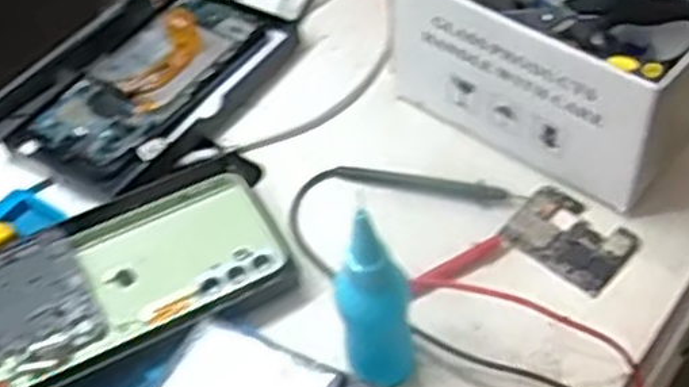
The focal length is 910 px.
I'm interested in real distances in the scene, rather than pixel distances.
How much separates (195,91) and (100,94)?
60mm

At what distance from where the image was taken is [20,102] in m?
0.63

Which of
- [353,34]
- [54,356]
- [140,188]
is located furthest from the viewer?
[353,34]

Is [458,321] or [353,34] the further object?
[353,34]

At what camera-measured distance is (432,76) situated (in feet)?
1.83

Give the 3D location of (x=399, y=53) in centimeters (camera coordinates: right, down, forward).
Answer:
(3.6, -8.8, 56.9)

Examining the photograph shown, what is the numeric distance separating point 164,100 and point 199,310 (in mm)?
157

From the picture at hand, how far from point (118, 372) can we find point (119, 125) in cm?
16.5

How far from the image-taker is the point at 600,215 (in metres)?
0.52

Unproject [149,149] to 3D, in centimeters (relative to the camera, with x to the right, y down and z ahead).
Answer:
(-11.7, -2.7, 56.8)

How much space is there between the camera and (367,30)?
0.63m

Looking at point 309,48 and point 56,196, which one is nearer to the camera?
point 56,196

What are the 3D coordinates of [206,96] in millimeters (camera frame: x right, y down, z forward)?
(-87, -62, 591)

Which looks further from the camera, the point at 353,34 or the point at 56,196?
the point at 353,34

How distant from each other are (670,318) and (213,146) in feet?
0.96

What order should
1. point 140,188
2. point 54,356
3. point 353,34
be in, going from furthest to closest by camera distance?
point 353,34 → point 140,188 → point 54,356

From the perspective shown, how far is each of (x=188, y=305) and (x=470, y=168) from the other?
0.19m

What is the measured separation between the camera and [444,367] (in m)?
0.47

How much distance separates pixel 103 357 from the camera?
47.8cm

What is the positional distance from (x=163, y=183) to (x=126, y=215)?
3.1cm

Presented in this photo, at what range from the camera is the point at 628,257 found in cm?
49.9

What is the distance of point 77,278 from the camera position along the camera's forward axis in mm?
501

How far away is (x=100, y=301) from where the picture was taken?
49.6cm
